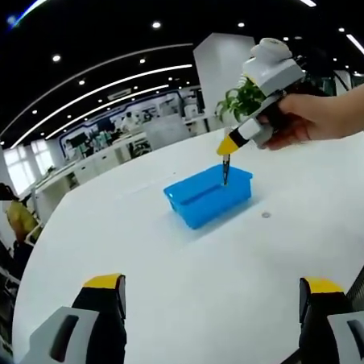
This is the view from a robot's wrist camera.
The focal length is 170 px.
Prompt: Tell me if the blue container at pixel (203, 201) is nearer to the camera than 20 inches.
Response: Yes

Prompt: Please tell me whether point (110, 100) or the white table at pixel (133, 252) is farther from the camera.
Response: Point (110, 100) is deeper.

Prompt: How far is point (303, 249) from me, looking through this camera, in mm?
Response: Around 189 millimetres.

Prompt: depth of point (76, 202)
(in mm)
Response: I'd say 714 millimetres.

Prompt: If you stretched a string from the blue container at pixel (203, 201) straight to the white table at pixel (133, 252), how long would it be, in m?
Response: It comes to 0.173 metres.

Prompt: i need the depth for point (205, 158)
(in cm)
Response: 68.1 centimetres from the camera.

